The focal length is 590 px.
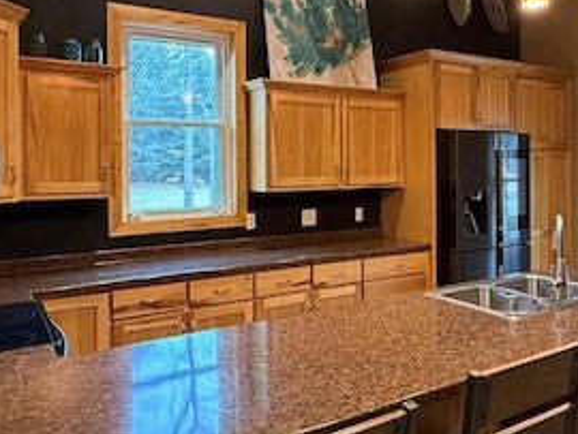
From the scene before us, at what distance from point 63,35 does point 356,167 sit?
6.94 ft

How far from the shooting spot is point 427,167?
434cm

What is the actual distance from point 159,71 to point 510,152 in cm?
272

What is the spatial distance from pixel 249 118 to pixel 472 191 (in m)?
1.73

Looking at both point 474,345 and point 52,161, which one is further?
point 52,161

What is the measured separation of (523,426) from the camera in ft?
4.71

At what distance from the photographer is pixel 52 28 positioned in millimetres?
3506

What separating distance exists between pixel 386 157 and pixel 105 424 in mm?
3371

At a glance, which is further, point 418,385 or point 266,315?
point 266,315

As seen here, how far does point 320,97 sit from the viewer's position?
4116mm

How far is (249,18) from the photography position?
4125 mm

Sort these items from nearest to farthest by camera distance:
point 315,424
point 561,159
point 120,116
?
1. point 315,424
2. point 120,116
3. point 561,159

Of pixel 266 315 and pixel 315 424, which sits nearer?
pixel 315 424

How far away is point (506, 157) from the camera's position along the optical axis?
4517 millimetres

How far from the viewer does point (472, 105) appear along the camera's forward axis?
4491mm

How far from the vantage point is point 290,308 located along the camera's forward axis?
3.80 metres

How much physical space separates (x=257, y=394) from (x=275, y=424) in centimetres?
18

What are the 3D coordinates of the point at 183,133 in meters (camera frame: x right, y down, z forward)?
(-0.69, -0.58, 4.03)

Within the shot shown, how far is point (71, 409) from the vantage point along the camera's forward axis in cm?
155

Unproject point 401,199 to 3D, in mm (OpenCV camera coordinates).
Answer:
(906, -152, 4633)

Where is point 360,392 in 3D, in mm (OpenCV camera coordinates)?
(192, 441, 1557)

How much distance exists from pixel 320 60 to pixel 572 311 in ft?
8.90

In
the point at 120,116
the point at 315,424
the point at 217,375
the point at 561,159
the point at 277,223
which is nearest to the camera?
the point at 315,424
